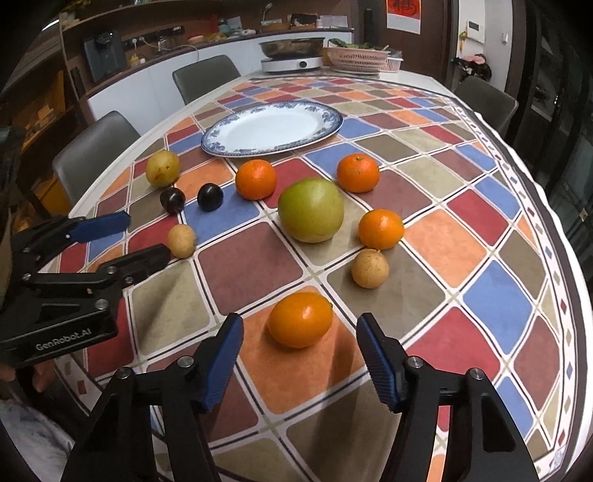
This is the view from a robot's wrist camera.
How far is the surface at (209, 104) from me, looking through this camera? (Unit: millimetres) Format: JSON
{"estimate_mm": 478}
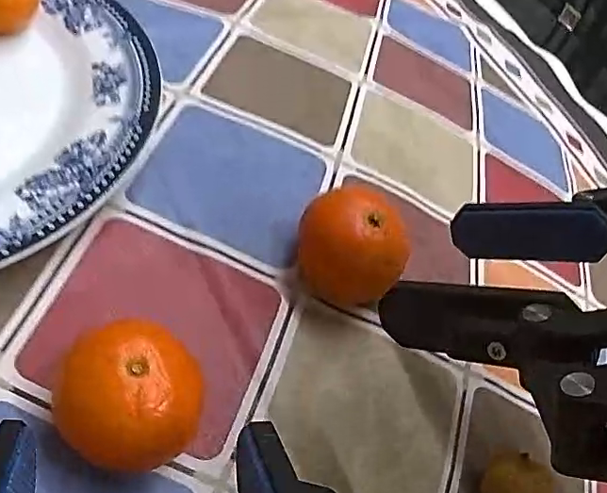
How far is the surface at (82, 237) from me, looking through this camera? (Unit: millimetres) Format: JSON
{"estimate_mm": 184}
